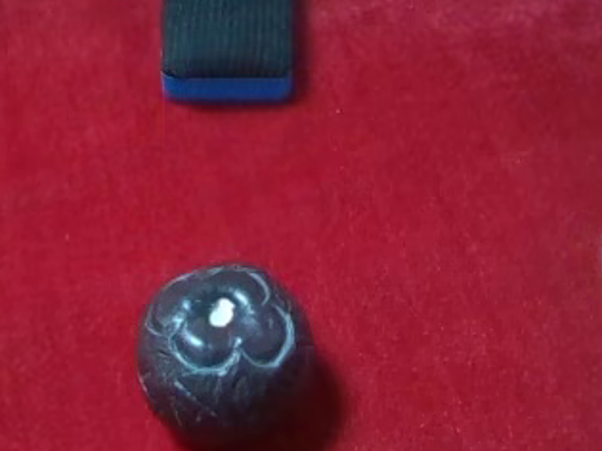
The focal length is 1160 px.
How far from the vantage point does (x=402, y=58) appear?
50.3cm

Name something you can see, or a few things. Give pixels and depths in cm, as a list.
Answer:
- ball [226, 358]: 35.7 cm

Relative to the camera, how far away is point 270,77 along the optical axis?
1.551ft

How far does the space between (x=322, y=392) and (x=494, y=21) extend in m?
0.196

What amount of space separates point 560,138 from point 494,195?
0.134 ft

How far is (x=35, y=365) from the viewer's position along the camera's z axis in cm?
41.0

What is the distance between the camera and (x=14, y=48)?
19.73 inches

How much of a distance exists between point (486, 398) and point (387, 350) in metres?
0.038

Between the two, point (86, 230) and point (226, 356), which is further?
point (86, 230)

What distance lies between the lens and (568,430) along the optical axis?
40.4 centimetres

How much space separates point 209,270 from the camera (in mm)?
377

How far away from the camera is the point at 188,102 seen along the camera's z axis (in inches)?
19.11

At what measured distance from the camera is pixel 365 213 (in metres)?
0.455

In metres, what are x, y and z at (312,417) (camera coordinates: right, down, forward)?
(0.004, 0.067, 0.402)

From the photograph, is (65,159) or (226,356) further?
(65,159)

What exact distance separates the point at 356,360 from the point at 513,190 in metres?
0.099

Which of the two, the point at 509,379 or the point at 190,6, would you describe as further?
the point at 190,6

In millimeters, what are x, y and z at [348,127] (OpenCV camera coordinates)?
(19, -40, 480)
